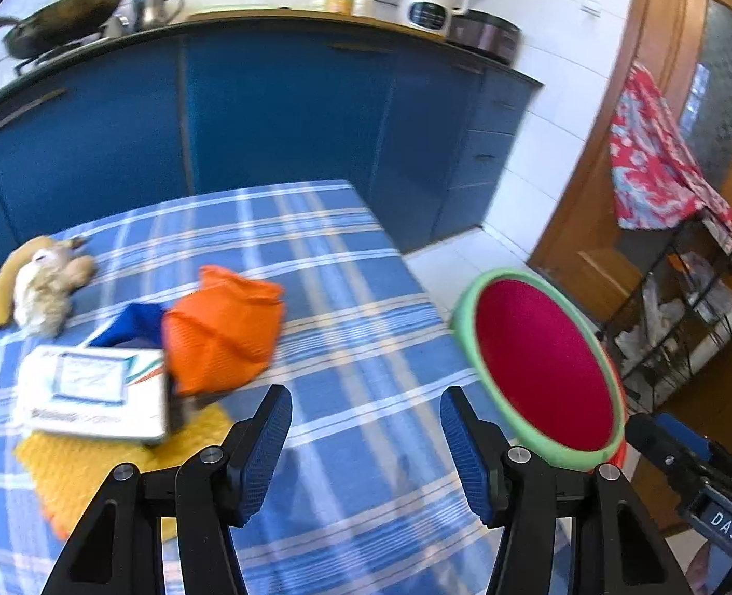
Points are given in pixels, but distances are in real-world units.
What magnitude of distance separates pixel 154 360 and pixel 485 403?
0.743 ft

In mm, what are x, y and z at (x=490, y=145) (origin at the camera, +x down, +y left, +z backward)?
(-592, -479, -1075)

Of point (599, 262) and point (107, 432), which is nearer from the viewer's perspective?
point (107, 432)

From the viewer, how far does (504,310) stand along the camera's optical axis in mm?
392

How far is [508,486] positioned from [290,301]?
0.740ft

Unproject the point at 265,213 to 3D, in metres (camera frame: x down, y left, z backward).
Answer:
(-0.098, 0.116, -0.349)

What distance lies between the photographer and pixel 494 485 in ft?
0.211

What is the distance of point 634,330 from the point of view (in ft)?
2.748

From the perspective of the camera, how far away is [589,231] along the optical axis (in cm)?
105.1

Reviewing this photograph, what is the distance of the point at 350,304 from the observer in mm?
271

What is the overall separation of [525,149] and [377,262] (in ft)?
4.010

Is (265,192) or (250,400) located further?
(265,192)

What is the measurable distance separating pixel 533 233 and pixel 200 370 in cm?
144.2

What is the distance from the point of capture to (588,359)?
350 millimetres

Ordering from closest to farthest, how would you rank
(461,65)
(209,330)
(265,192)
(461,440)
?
(461,440), (209,330), (265,192), (461,65)

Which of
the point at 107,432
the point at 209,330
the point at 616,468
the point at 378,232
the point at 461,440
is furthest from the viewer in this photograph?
the point at 378,232

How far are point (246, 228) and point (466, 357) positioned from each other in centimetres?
25.7

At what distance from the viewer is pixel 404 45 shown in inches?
22.74

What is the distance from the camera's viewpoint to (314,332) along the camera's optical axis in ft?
0.807

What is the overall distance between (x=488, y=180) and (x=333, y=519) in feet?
4.518

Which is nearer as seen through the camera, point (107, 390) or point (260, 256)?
point (107, 390)

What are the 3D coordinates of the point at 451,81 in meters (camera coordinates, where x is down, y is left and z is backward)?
(-0.614, -0.238, -0.734)

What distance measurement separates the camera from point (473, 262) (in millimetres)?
1283
